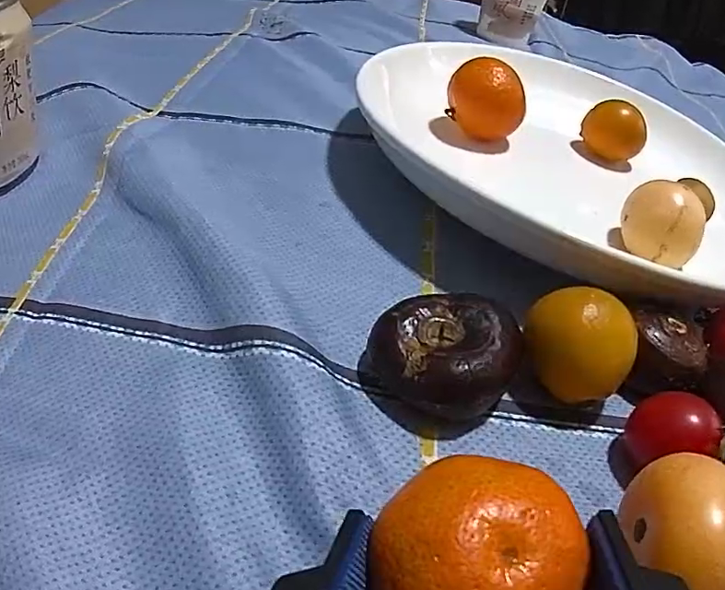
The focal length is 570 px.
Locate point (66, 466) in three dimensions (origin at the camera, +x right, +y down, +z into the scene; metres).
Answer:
(-0.083, 0.042, 0.135)

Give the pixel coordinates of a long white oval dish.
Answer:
[579,222]

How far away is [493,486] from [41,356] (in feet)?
0.477

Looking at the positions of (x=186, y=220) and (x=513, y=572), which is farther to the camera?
(x=186, y=220)

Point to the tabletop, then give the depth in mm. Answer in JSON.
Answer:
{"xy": [27, 425], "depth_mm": 143}

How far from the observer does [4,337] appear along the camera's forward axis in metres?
0.167

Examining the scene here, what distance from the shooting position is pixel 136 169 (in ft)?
0.772

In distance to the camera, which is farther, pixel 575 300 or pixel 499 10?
pixel 499 10

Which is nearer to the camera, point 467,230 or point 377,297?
point 377,297

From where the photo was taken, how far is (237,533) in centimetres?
12.6

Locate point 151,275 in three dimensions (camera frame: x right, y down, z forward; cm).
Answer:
(-7.7, -0.9, 19.6)

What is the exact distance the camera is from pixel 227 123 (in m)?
0.294

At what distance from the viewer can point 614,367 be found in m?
0.157

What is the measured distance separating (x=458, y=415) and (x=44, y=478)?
0.389 feet

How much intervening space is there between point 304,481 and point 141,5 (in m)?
0.531

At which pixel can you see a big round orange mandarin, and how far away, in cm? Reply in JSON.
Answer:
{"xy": [480, 563], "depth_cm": 9.0}

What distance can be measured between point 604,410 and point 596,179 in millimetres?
163

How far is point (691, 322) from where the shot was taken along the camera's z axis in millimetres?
188

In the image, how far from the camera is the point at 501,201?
0.188 meters

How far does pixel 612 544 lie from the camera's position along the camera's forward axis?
91 mm
